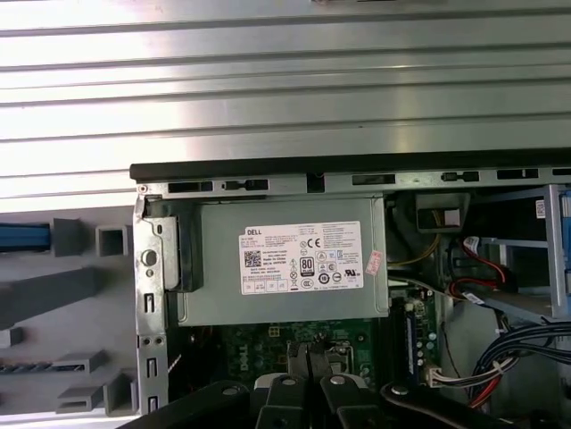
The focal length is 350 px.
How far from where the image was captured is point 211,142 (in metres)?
0.382

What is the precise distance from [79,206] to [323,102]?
287mm

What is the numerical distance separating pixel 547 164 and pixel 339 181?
0.132 metres

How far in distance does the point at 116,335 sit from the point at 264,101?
29.4cm

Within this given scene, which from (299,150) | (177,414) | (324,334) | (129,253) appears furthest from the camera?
(299,150)

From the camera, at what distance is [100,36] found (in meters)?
0.382

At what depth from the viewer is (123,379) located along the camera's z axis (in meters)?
0.353

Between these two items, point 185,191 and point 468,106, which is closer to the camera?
point 185,191

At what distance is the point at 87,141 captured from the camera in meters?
0.379

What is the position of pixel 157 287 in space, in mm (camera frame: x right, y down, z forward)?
(-76, 41, 208)

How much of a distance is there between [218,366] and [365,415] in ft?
0.901

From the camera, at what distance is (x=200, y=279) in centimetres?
21.9

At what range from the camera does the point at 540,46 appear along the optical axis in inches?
15.37

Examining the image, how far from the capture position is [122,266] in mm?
370

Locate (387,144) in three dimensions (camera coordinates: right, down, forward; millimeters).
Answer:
(111, -81, 385)

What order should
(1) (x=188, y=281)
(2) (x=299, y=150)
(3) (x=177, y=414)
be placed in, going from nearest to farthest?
(3) (x=177, y=414) → (1) (x=188, y=281) → (2) (x=299, y=150)

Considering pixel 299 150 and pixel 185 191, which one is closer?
pixel 185 191

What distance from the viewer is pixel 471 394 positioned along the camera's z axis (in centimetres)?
33.0

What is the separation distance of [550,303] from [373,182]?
6.39 inches

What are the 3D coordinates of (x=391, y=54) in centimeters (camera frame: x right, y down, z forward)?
(11.7, -18.1, 38.8)

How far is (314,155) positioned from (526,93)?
0.248m

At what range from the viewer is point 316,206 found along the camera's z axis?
8.78 inches

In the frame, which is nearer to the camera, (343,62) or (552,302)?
(552,302)
